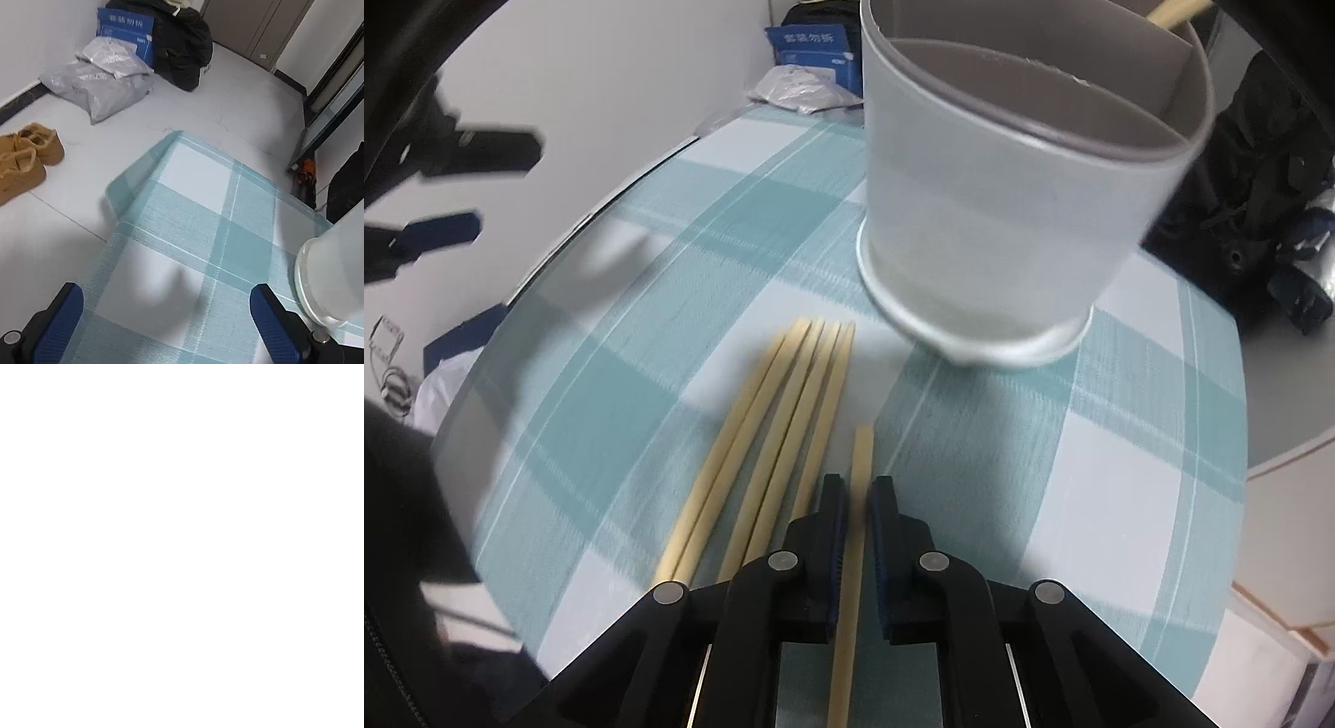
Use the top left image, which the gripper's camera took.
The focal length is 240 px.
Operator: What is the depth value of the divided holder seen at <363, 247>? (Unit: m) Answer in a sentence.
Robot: Measured from the camera, the divided holder seen at <363, 247> is 0.158 m away.
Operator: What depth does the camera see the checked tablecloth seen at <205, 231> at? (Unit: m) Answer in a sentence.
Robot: By my estimate, the checked tablecloth seen at <205, 231> is 0.233 m from the camera.
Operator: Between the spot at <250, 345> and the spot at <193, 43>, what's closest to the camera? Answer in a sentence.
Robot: Depth-wise, of the spot at <250, 345> and the spot at <193, 43>, the nearer is the spot at <250, 345>.
